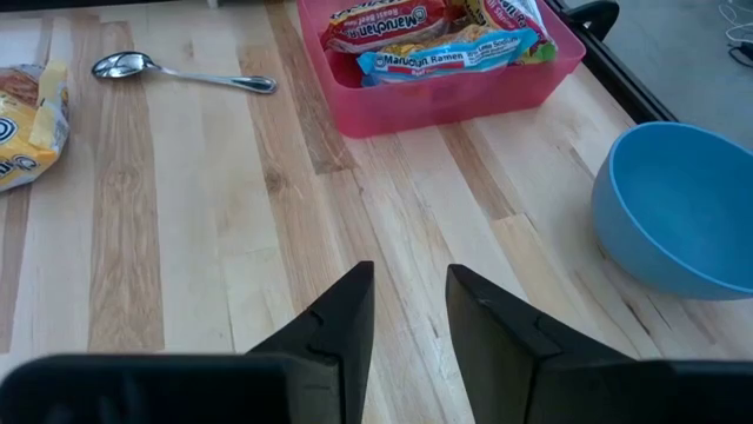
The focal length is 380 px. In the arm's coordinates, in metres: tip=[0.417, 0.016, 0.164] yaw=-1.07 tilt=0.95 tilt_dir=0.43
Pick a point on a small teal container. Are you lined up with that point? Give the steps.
Small teal container: at (673, 186)
Spot straight below the gripper: (368, 385)
Error right in the picture ≈ 0.271 m
Error up in the picture ≈ 0.164 m
Picture right, in the arm's axes = (cos(yaw), sin(yaw)) = (cos(-1.07), sin(-1.07)) = (0.480, -0.877)
Picture up, in the arm's axes = (-sin(yaw), cos(yaw)) = (0.877, 0.480)
Move = error right × picture right + error up × picture up = 0.271 × (0.480, -0.877) + 0.164 × (0.877, 0.480) = (0.274, -0.159) m
Goal = tip + move = (0.417, 0.016) + (0.274, -0.159) = (0.691, -0.143) m
Distance to move = √(0.274² + (-0.159)²) = 0.317 m
Lined up (within 0.02 m)? 0.317 ≥ 0.02, so no
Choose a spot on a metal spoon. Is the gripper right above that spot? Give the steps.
Metal spoon: at (124, 64)
Spot straight below the gripper: (368, 385)
Error right in the picture ≈ -0.245 m
Error up in the picture ≈ 0.283 m
Picture right, in the arm's axes = (cos(yaw), sin(yaw)) = (cos(-1.07), sin(-1.07)) = (0.480, -0.877)
Picture up, in the arm's axes = (-sin(yaw), cos(yaw)) = (0.877, 0.480)
Move = error right × picture right + error up × picture up = -0.245 × (0.480, -0.877) + 0.283 × (0.877, 0.480) = (0.131, 0.351) m
Goal = tip + move = (0.417, 0.016) + (0.131, 0.351) = (0.548, 0.367) m
Distance to move = √(0.131² + 0.351²) = 0.375 m
Lined up (within 0.02 m)? 0.375 ≥ 0.02, so no
